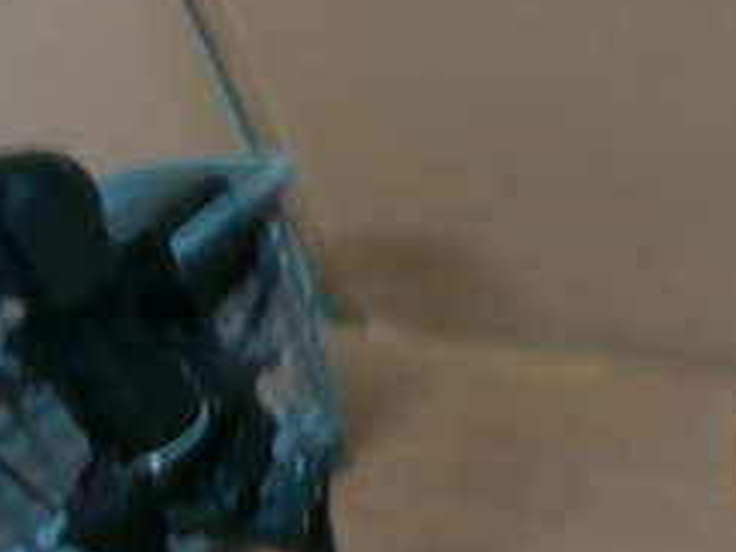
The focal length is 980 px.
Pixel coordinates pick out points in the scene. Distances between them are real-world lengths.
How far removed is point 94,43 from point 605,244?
581 mm

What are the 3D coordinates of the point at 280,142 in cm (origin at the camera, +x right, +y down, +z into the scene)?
(-9.2, -15.1, 113.7)

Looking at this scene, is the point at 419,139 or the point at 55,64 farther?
the point at 55,64

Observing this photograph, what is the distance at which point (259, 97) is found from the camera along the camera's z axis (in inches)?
44.04

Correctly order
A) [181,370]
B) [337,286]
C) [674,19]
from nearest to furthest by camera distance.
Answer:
[181,370] < [674,19] < [337,286]

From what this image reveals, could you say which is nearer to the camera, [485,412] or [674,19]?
[674,19]

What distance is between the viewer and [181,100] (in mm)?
1159

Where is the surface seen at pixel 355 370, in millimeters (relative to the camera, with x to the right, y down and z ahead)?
(-8, 102, 1074)

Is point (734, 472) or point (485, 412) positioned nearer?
point (734, 472)

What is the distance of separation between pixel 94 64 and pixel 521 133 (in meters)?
0.48

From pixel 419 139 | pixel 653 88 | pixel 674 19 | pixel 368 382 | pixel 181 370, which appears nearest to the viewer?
pixel 181 370

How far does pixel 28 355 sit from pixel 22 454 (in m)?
0.21

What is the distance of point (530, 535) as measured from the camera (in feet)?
2.37

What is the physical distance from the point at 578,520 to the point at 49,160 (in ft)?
1.51

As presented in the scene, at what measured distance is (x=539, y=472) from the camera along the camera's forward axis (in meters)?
0.79

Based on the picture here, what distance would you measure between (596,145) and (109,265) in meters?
0.46

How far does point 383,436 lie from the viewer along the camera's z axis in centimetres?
93.0

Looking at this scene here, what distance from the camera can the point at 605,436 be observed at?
79.5 cm

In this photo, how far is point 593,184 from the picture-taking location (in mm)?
826

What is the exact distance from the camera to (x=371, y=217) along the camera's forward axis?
1.08 meters

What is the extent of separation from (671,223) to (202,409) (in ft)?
1.44

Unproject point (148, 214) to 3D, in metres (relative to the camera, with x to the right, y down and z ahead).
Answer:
(-0.105, -0.031, 0.512)

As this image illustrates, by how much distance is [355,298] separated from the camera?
47.01 inches
